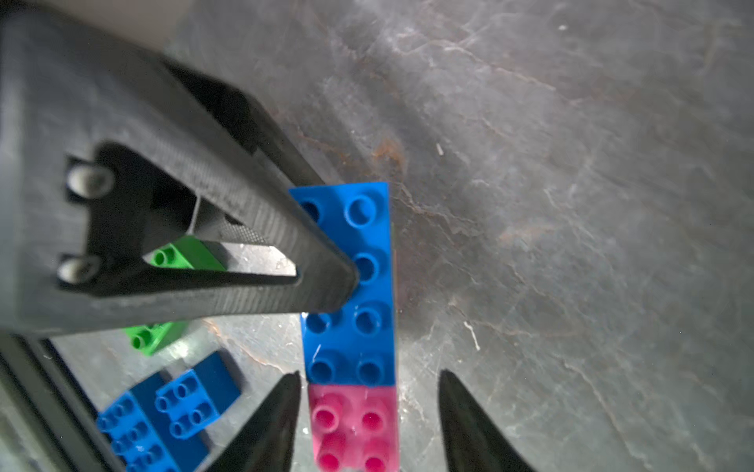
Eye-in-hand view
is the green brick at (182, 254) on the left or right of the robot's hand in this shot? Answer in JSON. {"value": "left"}
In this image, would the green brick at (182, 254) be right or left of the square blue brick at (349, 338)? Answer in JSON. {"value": "left"}
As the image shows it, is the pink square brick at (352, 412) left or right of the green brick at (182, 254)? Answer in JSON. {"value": "right"}
